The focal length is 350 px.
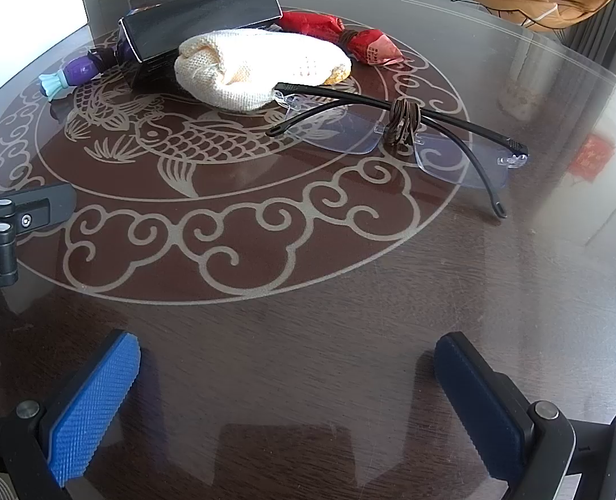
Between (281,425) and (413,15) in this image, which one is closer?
(281,425)

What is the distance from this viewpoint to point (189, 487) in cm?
8.8

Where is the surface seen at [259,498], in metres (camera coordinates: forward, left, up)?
(0.089, 0.014, -0.078)

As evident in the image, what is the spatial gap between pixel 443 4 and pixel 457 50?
7.29 inches

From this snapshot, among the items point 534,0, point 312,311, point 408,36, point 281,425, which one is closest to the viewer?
point 281,425

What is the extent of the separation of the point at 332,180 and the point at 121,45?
167 mm

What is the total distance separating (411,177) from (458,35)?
26.3cm

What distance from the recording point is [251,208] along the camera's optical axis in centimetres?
14.8

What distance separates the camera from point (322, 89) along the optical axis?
0.170 metres

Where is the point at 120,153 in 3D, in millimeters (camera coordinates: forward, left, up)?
(165, 100, 52)

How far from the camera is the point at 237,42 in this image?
15.9 cm

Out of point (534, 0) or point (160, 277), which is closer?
point (160, 277)

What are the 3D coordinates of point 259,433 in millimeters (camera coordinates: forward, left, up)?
(101, 15, -59)

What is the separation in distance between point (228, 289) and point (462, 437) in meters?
0.102

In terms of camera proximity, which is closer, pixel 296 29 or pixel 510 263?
pixel 510 263

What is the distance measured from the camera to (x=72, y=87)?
209 millimetres

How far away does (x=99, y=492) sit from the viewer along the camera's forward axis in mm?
81

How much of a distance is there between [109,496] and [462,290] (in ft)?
0.503

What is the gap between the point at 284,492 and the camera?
0.091 m

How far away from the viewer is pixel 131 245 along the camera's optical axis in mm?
134

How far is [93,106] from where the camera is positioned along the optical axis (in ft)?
0.628

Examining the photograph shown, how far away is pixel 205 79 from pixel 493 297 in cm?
17.3

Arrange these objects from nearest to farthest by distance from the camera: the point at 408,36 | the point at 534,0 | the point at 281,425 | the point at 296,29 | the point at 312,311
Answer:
the point at 281,425 → the point at 312,311 → the point at 296,29 → the point at 408,36 → the point at 534,0
